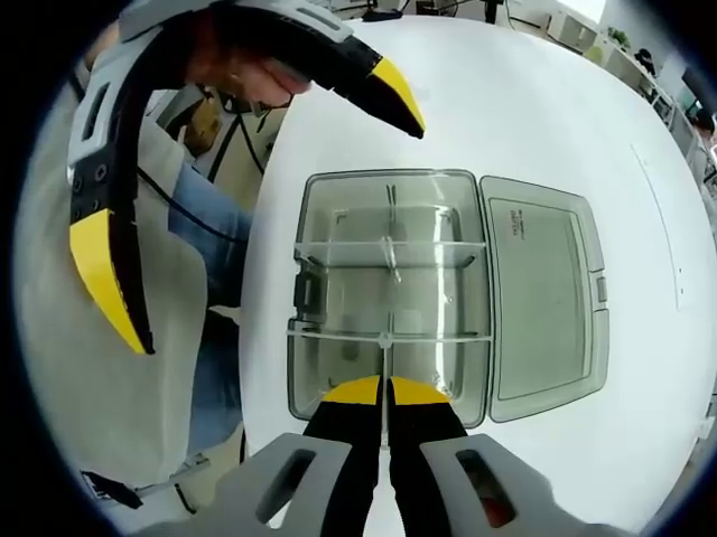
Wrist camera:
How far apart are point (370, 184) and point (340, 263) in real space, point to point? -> 6.3 cm
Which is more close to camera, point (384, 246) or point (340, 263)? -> Point (384, 246)
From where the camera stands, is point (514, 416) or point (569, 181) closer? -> Point (514, 416)
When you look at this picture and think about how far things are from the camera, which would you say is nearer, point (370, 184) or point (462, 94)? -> Point (370, 184)
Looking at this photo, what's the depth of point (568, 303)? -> 14.6 cm
